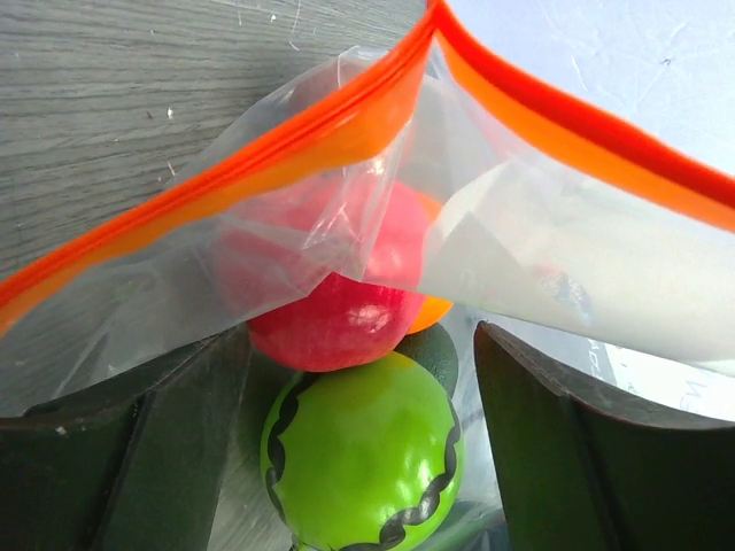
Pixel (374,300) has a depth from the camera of 15.5 cm.
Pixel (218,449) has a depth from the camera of 11.9 cm.
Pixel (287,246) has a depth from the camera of 14.1 cm.
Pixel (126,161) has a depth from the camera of 14.0 cm.
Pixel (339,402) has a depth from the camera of 15.8 cm.
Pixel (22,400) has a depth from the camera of 11.3 cm.
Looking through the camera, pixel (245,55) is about 19.2 cm away.
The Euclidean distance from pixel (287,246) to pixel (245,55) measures 10.3 cm.
